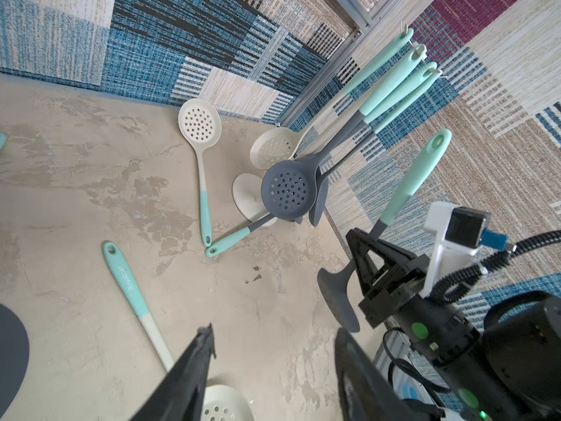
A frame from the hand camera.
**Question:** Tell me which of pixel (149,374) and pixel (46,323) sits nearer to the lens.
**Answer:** pixel (46,323)

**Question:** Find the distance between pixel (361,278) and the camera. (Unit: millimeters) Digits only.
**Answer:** 318

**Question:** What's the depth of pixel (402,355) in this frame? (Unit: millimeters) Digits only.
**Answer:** 671

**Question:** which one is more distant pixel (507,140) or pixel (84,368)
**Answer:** pixel (507,140)

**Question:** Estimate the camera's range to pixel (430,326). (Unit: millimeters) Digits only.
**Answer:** 253

